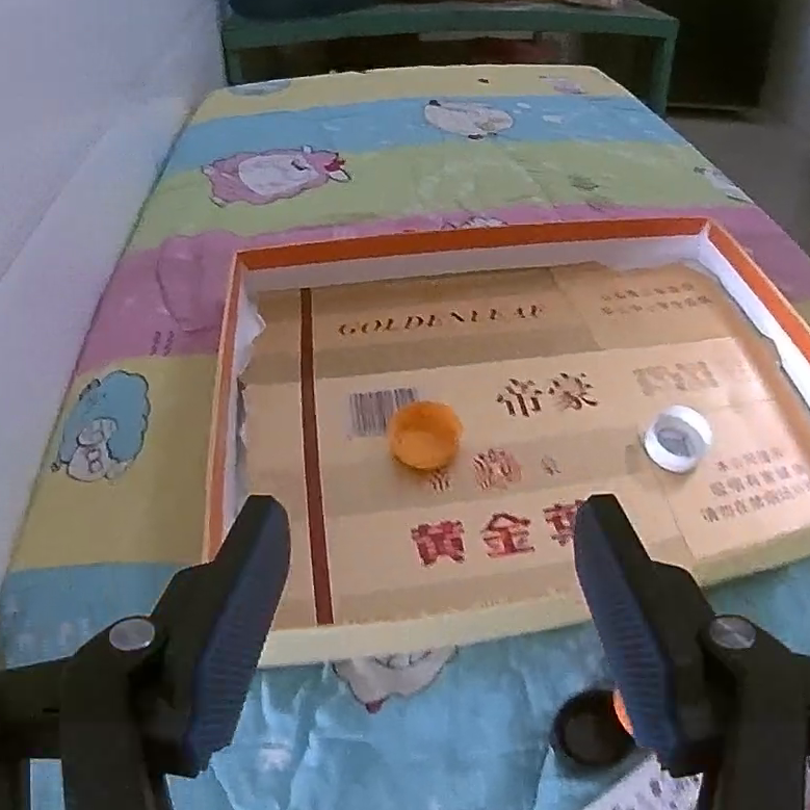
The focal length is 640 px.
**Question:** With the orange cap at (424,434) as the destination, does the table cloth at (399,158) travel closer to the camera or farther from the camera?
**Answer:** closer

**Question:** Is the black cap at (588,727) down or up from the table cloth at (399,158), going by the image?
**Answer:** down

**Question:** For a robot that picked up the white cap at (675,437), which way would it carry it to reach the shallow orange-rimmed cardboard tray at (472,239), left or right in the frame?
**Answer:** left

**Question:** What horizontal direction, left or right, takes the table cloth at (399,158) to the black cap at (588,727) in this picture?
**Answer:** right

**Question:** left or right: which way does the orange cap at (424,434) go to reach the white cap at (675,437)?
**Answer:** right

